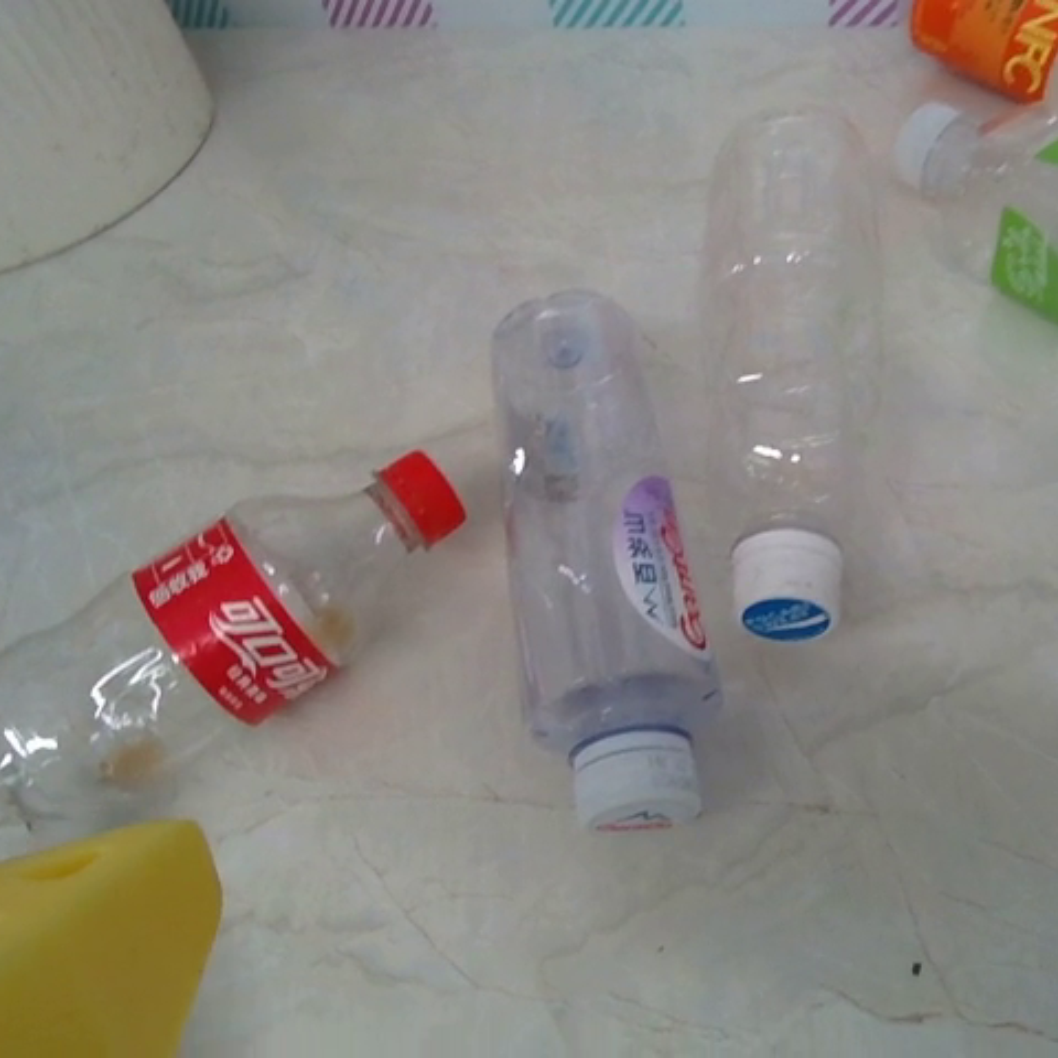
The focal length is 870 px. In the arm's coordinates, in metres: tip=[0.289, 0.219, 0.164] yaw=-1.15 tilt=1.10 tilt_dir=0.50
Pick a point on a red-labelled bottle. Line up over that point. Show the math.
Red-labelled bottle: pixel (199, 640)
Where the gripper would land: (735, 1035)
Gap right in the picture ≈ -0.140 m
Gap up in the picture ≈ 0.093 m
Picture right, in the arm's axes = (cos(yaw), sin(yaw)) = (cos(-1.15), sin(-1.15)) = (0.408, -0.913)
Picture up, in the arm's axes = (-sin(yaw), cos(yaw)) = (0.913, 0.408)
Move = gap right × picture right + gap up × picture up = -0.140 × (0.408, -0.913) + 0.093 × (0.913, 0.408) = (0.028, 0.166) m
Target = tip + move = (0.289, 0.219) + (0.028, 0.166) = (0.317, 0.385) m
Length of the move = √(0.028² + 0.166²) = 0.168 m
Lined up before the move (within 0.02 m)? 0.168 ≥ 0.02, so no
